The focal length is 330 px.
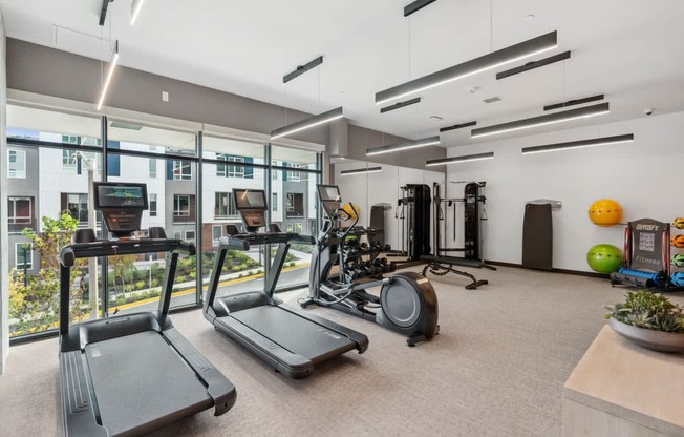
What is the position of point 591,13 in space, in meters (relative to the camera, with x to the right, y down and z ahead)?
(2.48, -2.04, 3.25)

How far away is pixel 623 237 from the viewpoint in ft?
22.8

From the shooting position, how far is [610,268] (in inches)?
264

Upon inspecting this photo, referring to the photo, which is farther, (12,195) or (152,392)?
(12,195)

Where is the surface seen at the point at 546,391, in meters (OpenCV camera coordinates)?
(1.70, 1.44, 2.72)

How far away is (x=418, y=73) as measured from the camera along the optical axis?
4730 mm

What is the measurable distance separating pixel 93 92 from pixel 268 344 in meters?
3.88

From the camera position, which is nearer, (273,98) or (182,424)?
(182,424)

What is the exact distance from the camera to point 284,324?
3.77m

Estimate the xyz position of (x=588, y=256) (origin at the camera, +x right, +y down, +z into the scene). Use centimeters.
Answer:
(532, 83, 706)

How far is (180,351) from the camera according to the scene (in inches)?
117

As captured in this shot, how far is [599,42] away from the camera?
12.5 feet

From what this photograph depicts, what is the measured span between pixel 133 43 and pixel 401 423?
15.7ft

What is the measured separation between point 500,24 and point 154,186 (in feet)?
16.2

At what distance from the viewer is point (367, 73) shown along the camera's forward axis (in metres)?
4.71

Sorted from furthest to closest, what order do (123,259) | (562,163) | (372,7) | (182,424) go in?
(562,163), (123,259), (372,7), (182,424)

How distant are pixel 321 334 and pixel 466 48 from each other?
12.4ft

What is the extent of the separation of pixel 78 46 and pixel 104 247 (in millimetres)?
2650

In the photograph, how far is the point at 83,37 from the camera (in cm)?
370

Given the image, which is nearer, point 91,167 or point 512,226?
point 91,167

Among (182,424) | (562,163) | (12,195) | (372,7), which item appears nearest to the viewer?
(182,424)

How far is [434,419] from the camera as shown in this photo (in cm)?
236

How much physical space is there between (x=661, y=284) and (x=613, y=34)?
480 cm
